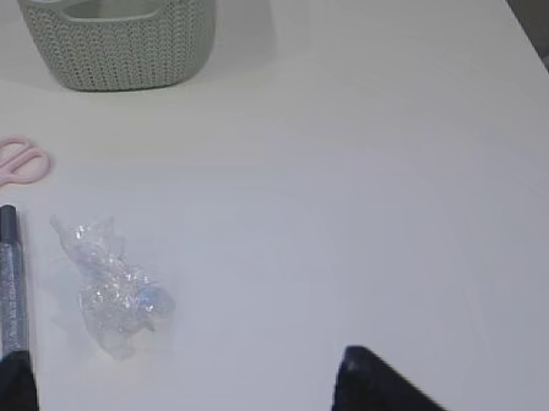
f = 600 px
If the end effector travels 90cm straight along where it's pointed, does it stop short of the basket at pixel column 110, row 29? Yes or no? no
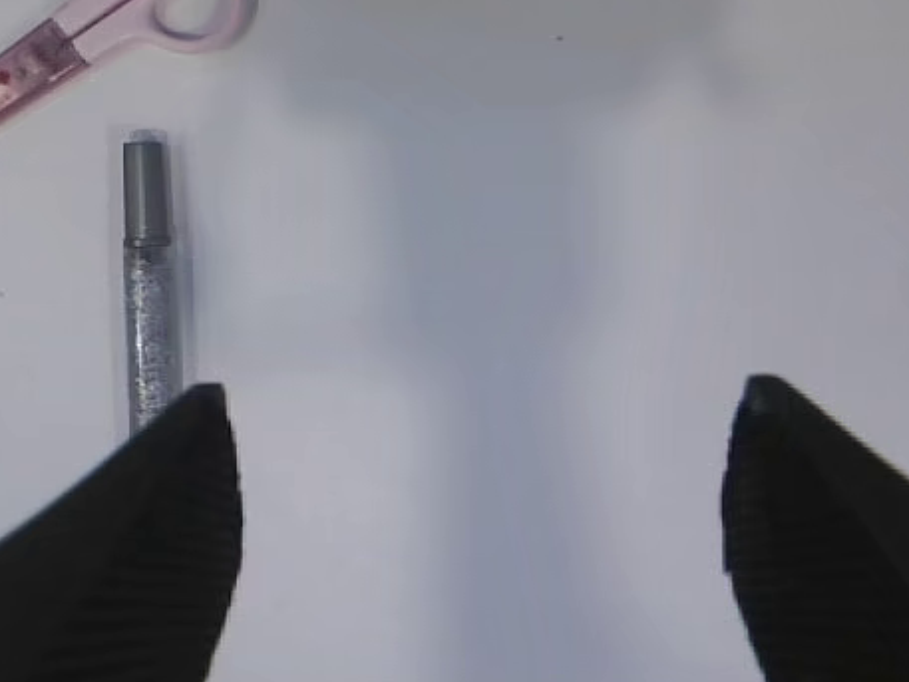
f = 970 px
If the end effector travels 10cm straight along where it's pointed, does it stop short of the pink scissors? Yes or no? yes
